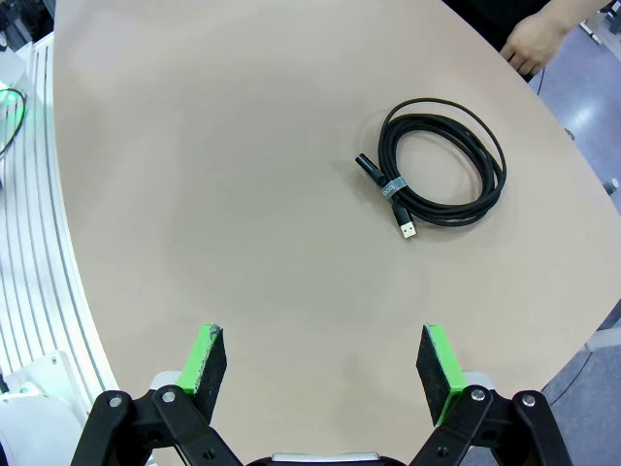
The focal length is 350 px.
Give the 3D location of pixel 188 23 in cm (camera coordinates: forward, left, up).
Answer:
(40.3, 17.2, 30.5)

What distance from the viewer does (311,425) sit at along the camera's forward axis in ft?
0.863

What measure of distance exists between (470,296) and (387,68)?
10.86 inches

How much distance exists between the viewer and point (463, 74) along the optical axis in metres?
0.383

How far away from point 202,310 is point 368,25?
405 mm

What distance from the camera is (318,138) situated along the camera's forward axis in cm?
34.4

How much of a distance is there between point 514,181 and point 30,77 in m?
0.985

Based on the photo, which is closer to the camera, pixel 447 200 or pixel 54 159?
pixel 447 200

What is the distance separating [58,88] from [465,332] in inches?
23.23

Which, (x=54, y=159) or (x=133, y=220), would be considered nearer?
(x=133, y=220)

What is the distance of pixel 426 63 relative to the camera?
38.5 cm

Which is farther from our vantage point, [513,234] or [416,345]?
[513,234]

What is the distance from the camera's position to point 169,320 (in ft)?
0.940

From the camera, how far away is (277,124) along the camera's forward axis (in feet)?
1.143

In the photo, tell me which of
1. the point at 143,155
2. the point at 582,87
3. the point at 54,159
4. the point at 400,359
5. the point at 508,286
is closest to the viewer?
the point at 400,359

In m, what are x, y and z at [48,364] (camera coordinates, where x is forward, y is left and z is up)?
(0.384, 0.384, -0.179)

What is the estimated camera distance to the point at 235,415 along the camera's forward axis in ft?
0.866

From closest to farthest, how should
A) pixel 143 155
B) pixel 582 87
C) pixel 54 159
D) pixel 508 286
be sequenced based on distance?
pixel 508 286 < pixel 143 155 < pixel 54 159 < pixel 582 87

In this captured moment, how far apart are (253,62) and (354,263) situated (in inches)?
10.47

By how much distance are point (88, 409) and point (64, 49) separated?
55.5 centimetres

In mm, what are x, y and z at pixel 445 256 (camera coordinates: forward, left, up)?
(309, -125, -14)

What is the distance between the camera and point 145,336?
282 millimetres

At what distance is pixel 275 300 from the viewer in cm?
29.5
